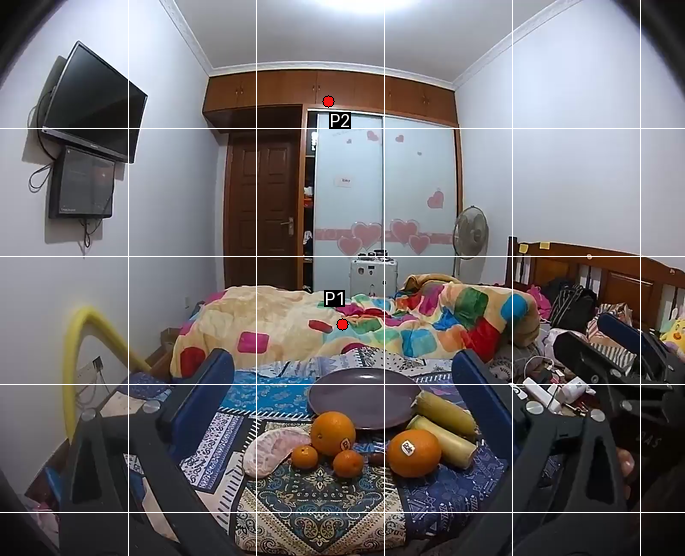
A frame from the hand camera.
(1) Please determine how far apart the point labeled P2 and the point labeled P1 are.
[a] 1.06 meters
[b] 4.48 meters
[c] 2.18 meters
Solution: c
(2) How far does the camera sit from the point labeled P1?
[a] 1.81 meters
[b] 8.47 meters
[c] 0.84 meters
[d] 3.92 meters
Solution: c
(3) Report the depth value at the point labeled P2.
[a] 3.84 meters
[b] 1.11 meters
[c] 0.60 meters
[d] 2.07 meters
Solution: d
